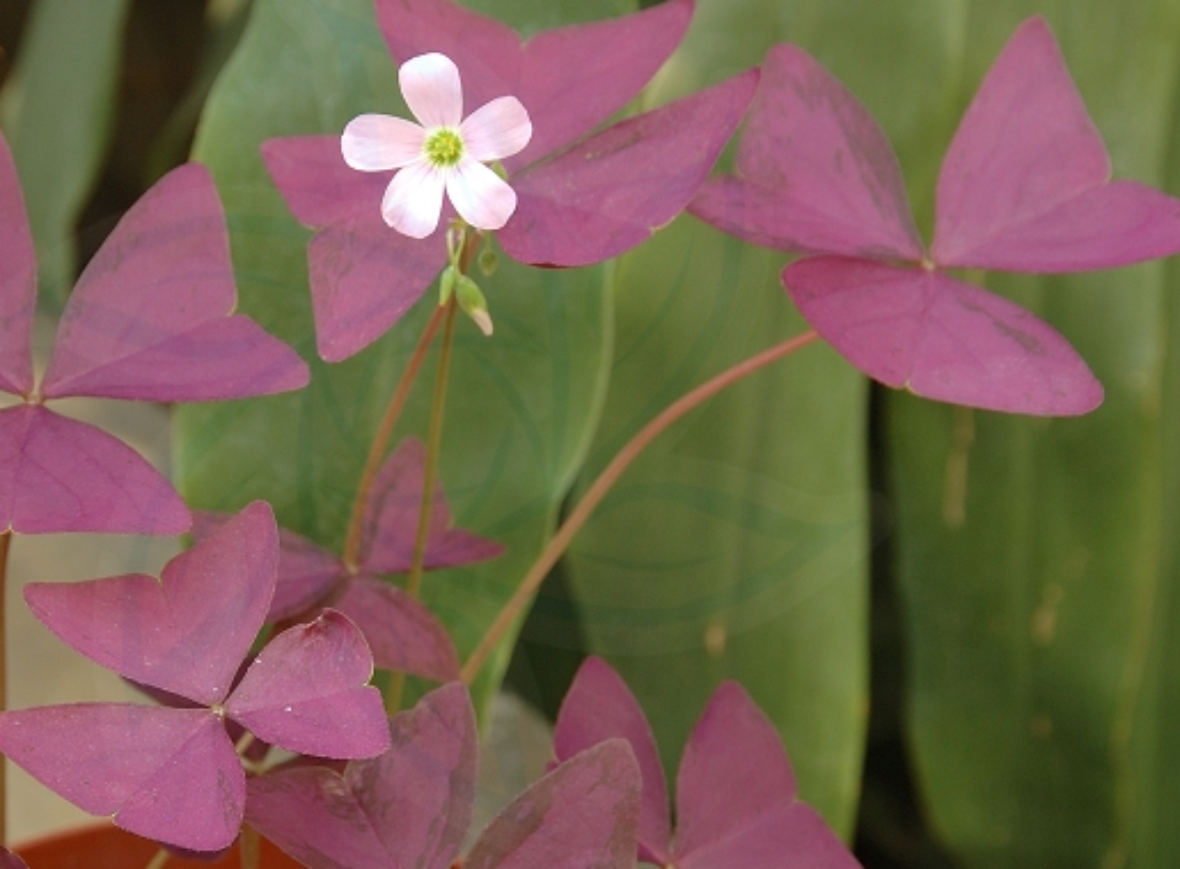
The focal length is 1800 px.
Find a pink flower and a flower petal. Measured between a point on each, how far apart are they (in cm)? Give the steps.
Pink flower: at (438, 150), depth ≈ 23.3 cm
Flower petal: at (381, 143), depth ≈ 23.3 cm
Difference in the image plane ≈ 0.7 cm
Depth difference = 23.3 - 23.3 = 0.0 cm
Total distance = √(difference in the image plane² + depth difference²) = √(0.7² + 0.0²) = 0.7 cm
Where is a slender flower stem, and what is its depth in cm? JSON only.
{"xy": [427, 489], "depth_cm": 26.1}
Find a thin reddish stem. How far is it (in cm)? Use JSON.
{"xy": [603, 491], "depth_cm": 27.9}
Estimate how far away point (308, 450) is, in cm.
30.8
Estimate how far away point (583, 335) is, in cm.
32.4
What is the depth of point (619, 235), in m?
0.231
